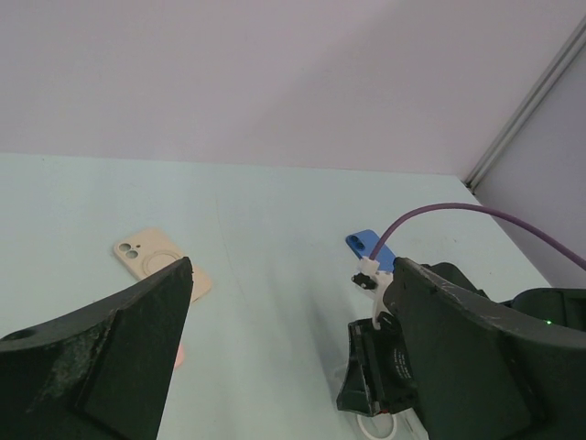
1. Which is nearer to us in this shot, the spot at 71,198 or the spot at 462,174?
the spot at 71,198
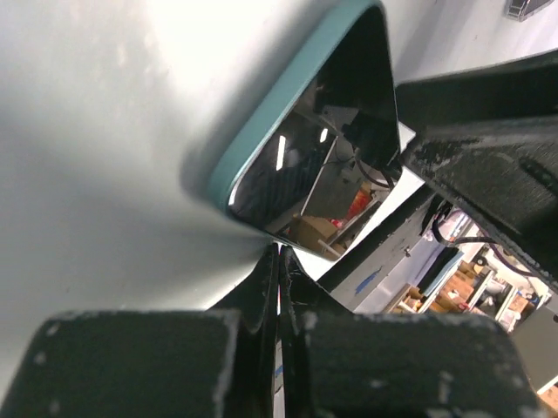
2. Which is nearer to us in this shot, the spot at 210,128 or the spot at 423,279?
the spot at 210,128
